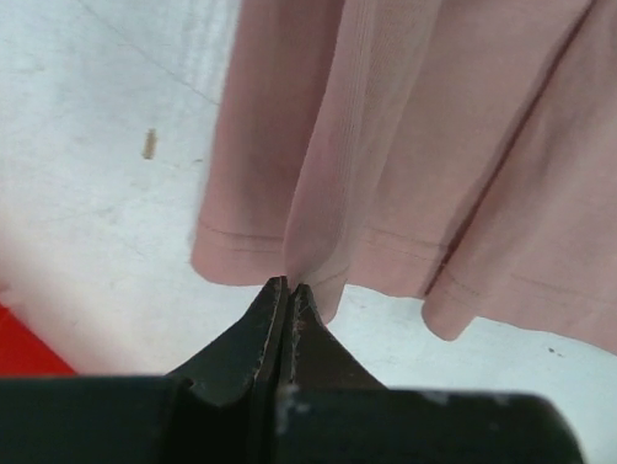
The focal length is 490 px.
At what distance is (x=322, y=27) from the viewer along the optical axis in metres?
0.14

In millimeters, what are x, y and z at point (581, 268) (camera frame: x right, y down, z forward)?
(112, 15, 197)

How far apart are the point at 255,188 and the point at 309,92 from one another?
0.04 m

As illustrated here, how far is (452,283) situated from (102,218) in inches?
5.54

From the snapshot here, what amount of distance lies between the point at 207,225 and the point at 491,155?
104mm

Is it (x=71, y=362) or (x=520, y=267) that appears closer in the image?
(x=520, y=267)

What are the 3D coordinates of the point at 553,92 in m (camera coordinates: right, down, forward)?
(0.076, -0.043, 0.150)

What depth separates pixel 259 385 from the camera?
72 mm

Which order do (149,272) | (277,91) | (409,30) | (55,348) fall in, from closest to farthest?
(409,30) → (277,91) → (149,272) → (55,348)

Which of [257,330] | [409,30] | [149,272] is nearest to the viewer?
[257,330]

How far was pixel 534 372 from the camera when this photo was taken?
0.25m

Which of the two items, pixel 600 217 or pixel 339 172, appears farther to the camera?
pixel 600 217

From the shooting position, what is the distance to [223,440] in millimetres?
47

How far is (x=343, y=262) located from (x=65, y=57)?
111mm

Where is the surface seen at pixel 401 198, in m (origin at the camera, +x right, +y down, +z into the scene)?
(0.035, -0.012, 0.182)

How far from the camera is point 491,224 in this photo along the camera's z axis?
0.18 metres

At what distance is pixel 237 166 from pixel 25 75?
7.3 cm

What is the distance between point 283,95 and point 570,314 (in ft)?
0.52

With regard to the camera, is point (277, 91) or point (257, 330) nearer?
point (257, 330)

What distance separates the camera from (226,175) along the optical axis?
167 mm

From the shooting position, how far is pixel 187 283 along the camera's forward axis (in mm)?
212

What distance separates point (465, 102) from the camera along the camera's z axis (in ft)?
0.51

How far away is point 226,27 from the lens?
14.4 cm
